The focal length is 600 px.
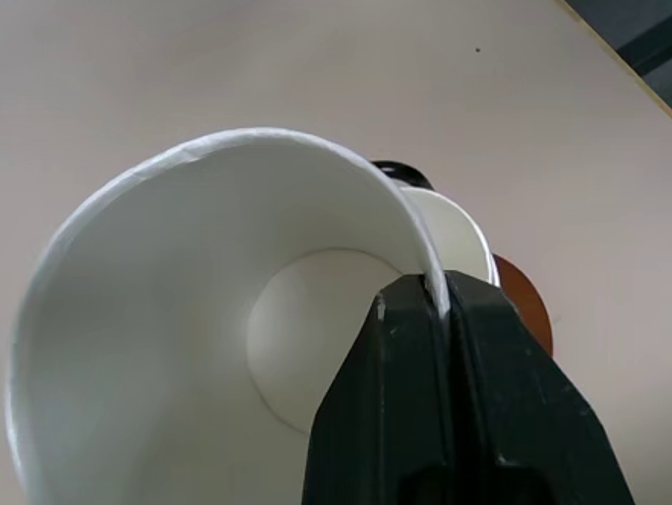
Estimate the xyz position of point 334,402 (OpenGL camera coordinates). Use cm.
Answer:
(0.0, -1.7, -6.7)

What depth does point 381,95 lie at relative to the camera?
1.172ft

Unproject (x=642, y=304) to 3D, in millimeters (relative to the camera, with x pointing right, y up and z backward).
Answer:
(145, -25, -277)

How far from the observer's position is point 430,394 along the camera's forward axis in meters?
0.06

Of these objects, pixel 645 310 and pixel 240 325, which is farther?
pixel 645 310

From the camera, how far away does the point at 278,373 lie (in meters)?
0.16

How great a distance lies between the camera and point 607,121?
30.8 cm

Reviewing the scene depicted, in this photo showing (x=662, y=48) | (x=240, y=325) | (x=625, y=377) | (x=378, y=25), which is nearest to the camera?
(x=240, y=325)

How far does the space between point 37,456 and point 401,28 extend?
33.5 centimetres

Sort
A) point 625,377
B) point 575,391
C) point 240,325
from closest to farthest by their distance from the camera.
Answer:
point 575,391, point 240,325, point 625,377

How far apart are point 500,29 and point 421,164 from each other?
0.09 m

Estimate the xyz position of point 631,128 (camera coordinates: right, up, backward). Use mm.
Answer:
(153, 64, -303)

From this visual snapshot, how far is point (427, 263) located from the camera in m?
0.08

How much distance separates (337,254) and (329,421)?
0.290ft

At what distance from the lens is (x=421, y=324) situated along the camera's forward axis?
0.07 meters

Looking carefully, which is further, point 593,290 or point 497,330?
point 593,290

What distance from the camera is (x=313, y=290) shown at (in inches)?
6.05

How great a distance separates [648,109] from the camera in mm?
303

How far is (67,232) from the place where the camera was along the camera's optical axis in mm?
92

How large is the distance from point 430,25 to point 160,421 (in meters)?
0.31

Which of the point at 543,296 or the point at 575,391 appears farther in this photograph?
the point at 543,296

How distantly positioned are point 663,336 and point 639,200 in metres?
0.07
